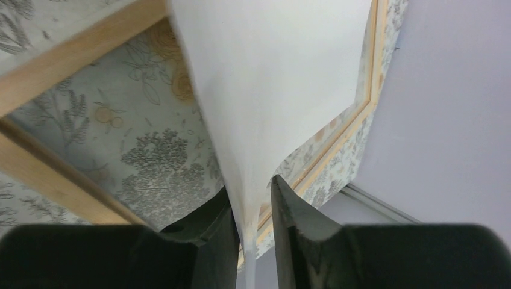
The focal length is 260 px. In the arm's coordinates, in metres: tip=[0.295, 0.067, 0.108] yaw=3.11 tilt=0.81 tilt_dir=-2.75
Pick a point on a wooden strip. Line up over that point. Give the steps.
Wooden strip: pixel (31, 164)
Where the gripper would land: (166, 119)
Offset right in the image ≈ -0.090 m
Offset up in the image ≈ 0.012 m, ignoring height (the point only appears below the landing spot because of the viewpoint)
Image right, in the arm's axes = (cos(yaw), sin(yaw)) = (cos(3.11), sin(3.11)) = (-1.000, 0.032)
Image up, in the arm's axes = (-sin(yaw), cos(yaw)) = (-0.032, -1.000)
Move = offset right × image right + offset up × image up = -0.090 × (-1.000, 0.032) + 0.012 × (-0.032, -1.000) = (0.090, -0.015) m
New position = tip + move = (0.295, 0.067) + (0.090, -0.015) = (0.385, 0.052) m
Length of the move = √(0.090² + (-0.015)²) = 0.091 m
Already lined up (within 0.02 m)? 0.091 ≥ 0.02, so no
